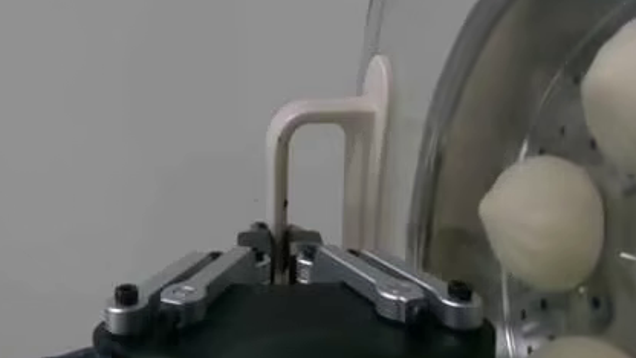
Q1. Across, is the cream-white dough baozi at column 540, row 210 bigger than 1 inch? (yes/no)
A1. Yes.

